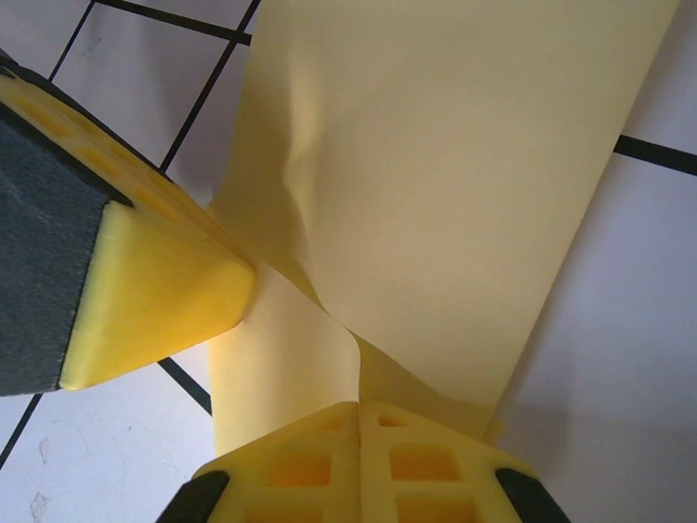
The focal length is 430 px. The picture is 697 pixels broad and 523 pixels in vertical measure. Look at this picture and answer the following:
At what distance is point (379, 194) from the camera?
108mm

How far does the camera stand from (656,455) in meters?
0.074

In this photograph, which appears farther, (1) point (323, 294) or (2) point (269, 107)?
(2) point (269, 107)

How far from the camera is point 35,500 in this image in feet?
0.446

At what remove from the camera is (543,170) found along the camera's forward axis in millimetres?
93

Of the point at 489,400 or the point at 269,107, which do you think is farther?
the point at 269,107

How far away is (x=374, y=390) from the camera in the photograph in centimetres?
9.8

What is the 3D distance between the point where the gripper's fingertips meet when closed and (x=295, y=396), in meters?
0.019

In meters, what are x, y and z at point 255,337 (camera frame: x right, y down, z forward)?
(-0.024, 0.019, 0.113)

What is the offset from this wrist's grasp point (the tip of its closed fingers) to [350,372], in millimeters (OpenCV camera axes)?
(-2, -10, 8)

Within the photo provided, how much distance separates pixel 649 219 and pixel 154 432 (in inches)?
5.24

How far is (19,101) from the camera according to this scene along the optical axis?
72 mm

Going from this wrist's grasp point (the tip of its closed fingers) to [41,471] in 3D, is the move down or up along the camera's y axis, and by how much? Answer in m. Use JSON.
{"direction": "down", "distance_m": 0.032}

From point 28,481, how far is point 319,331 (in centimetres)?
11.6

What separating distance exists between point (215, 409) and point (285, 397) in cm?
2.3

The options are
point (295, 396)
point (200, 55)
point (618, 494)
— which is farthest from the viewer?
point (200, 55)

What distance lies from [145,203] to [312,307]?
1.87 inches

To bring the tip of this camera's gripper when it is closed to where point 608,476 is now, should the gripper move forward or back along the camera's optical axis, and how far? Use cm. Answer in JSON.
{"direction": "back", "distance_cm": 1.7}

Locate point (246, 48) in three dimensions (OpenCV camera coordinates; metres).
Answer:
(-0.034, -0.072, 0.142)

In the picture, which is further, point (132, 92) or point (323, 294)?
point (132, 92)

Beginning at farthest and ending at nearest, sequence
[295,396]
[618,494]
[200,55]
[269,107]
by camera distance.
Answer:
[200,55]
[269,107]
[295,396]
[618,494]

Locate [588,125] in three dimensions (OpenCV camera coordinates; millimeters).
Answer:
(51, -30, 91)

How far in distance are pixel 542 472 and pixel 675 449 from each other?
2.2 centimetres

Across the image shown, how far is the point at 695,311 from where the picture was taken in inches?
2.99

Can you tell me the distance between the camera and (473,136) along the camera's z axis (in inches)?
3.99

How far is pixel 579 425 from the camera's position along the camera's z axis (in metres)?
0.080

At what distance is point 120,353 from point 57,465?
0.091 metres
